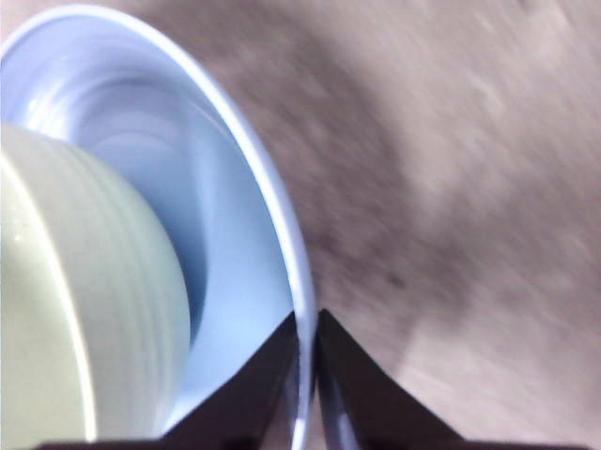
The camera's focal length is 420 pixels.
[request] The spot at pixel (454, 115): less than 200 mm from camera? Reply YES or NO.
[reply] YES
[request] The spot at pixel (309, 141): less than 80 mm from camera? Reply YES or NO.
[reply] NO
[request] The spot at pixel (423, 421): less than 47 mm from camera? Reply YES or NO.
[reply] NO
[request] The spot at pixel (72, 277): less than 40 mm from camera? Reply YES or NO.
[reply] NO
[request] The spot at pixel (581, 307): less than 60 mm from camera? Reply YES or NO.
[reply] NO
